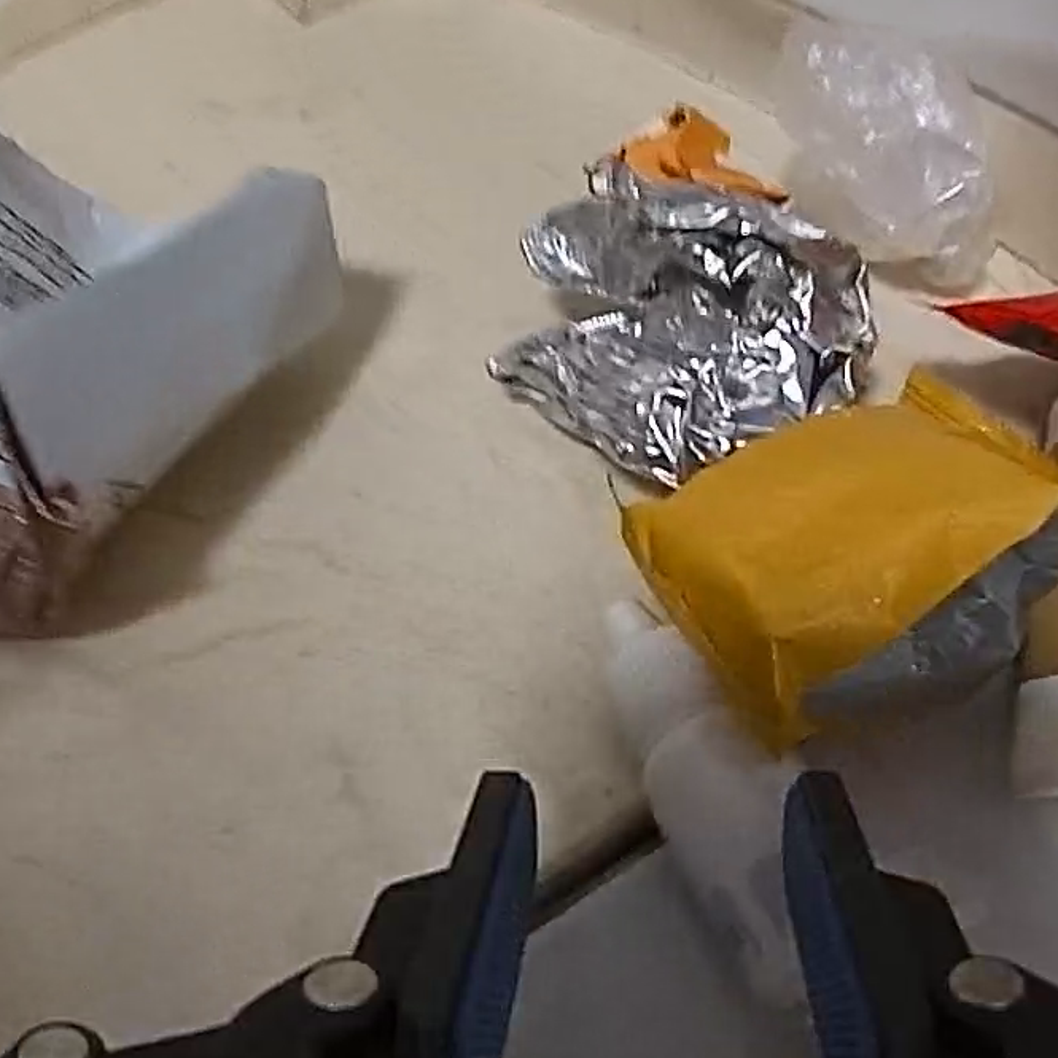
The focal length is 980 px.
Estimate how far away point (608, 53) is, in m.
0.336
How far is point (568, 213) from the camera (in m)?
0.207
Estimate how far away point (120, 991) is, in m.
0.134
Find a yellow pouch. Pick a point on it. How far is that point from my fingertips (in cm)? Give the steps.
Where the fingertips would meet: pixel (664, 809), depth ≈ 12.9 cm
Yellow pouch: pixel (809, 551), depth ≈ 13.9 cm
Ahead = object depth - fingertip depth = 13.9 - 12.9 = 1.0 cm
Right of the fingertips ≈ 2.1 cm
Down from the fingertips ≈ -3.5 cm
Distance = √(ahead² + right² + down²) = √(1.0² + 2.1² + (-3.5)²) = 4.2 cm
